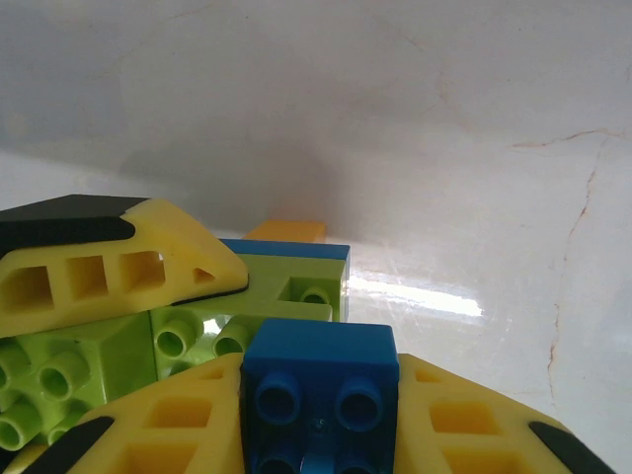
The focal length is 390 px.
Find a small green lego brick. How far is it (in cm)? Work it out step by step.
Location: (290, 286)
Edge pixels: (153, 332), (345, 270)
Apparent span = √((345 - 153)² + (332 - 270)²) = 202 px
Physical span ≈ 6.0 cm
Depth = focal length · physical span / apparent span = 390 · 6.0 / 202 = 11.6 cm
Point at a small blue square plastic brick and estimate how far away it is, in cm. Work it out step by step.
Location: (319, 380)
Edge pixels: (242, 396), (397, 396)
Apparent span = 397 - 242 = 155 px
Physical span ≈ 3.0 cm
Depth = focal length · physical span / apparent span = 390 · 3.0 / 155 = 7.5 cm
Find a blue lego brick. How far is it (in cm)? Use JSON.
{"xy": [255, 247], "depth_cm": 14.6}
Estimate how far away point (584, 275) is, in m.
0.182
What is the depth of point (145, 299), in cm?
9.8
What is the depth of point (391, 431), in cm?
7.5
